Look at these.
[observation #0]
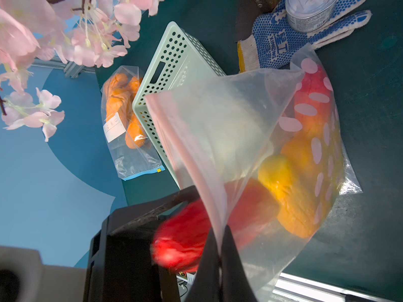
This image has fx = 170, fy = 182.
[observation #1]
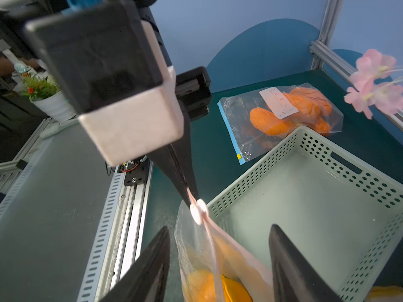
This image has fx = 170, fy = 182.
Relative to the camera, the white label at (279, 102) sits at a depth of 48.3 cm.
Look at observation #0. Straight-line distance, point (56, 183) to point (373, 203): 92.7 cm.
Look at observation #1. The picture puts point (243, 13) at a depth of 56.8 cm.
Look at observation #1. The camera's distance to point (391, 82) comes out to 15.7 cm.
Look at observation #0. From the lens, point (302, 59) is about 25.2 cm away.
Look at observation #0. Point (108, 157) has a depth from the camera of 80.3 cm.
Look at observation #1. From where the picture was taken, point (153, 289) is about 8.3 cm away.
